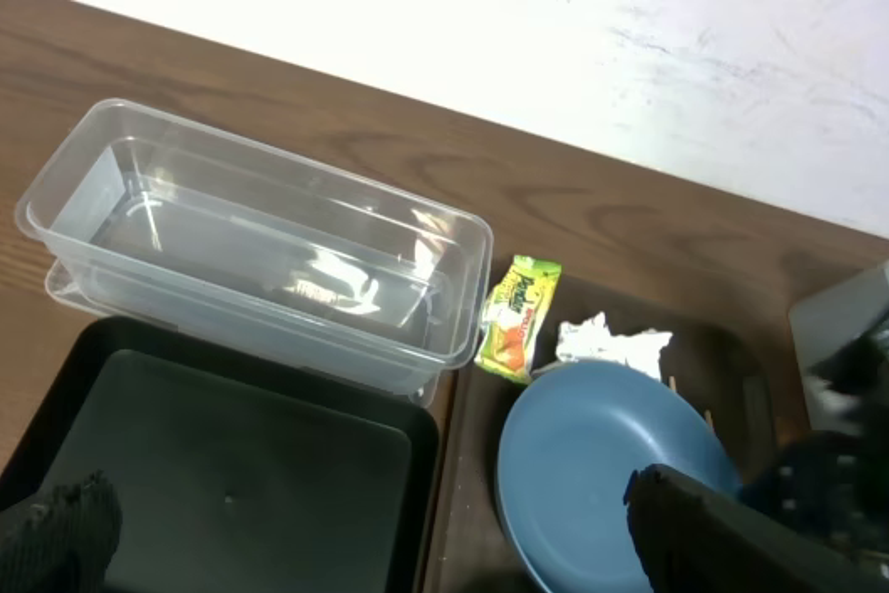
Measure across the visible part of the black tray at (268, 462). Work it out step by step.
Real size ≈ 27.7 cm
Edges: (25, 432), (421, 551)
Apparent size = √((421 − 25)² + (551 − 432)²) = 413 px
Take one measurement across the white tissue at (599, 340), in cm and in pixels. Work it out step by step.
Real size ≈ 8.9 cm
Edges: (560, 333), (659, 352)
Apparent size = √((659 − 560)² + (352 − 333)²) = 101 px
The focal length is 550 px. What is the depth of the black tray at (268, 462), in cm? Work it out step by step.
Distance = focal length × real size ÷ apparent size = 550 × 27.7 ÷ 413 = 36.9 cm
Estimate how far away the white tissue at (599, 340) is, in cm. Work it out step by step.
Distance = focal length × real size ÷ apparent size = 550 × 8.9 ÷ 101 = 48.5 cm
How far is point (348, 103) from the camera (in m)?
0.605
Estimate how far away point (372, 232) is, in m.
0.471
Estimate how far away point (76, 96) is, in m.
0.537
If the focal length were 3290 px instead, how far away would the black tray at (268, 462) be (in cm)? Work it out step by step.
Distance = focal length × real size ÷ apparent size = 3290 × 27.7 ÷ 413 = 220.7 cm
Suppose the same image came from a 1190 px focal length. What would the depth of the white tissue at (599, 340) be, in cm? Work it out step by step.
Distance = focal length × real size ÷ apparent size = 1190 × 8.9 ÷ 101 = 104.9 cm
